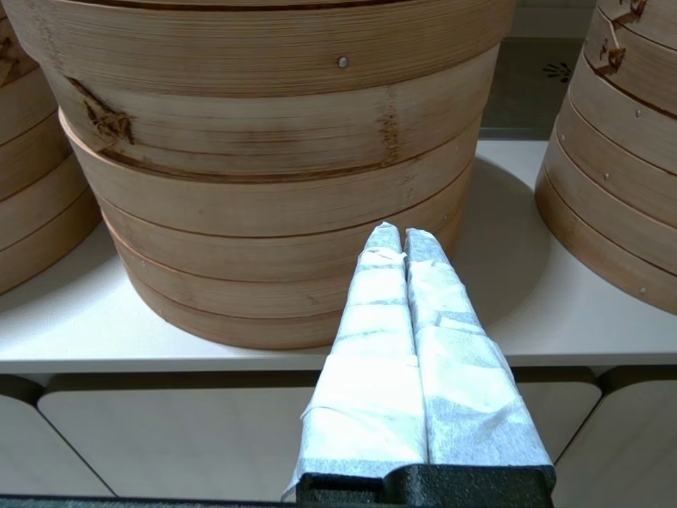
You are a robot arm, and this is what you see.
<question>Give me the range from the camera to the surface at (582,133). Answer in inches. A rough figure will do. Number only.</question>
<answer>11</answer>
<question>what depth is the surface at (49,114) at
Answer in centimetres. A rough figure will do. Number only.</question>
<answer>29</answer>
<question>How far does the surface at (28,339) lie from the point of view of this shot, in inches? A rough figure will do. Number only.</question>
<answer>11</answer>
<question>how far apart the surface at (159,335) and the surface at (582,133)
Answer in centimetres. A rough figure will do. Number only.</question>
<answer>29</answer>
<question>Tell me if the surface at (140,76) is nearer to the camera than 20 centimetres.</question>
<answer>yes</answer>
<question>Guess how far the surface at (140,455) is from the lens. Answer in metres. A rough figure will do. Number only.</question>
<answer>0.34</answer>
